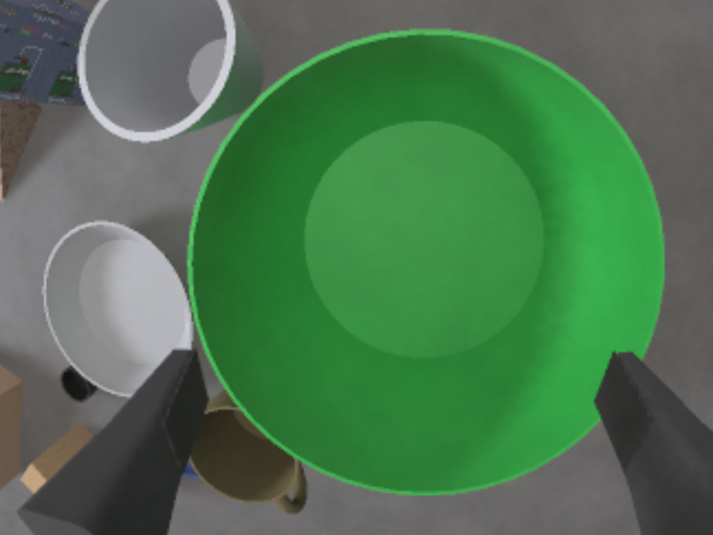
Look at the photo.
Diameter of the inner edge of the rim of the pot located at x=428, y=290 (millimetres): 223
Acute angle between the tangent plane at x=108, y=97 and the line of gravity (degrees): 8
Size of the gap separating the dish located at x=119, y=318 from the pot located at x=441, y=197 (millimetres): 59
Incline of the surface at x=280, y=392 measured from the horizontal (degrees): 83
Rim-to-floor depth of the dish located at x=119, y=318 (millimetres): 27
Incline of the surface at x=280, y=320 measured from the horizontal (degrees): 68
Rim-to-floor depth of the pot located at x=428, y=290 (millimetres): 110
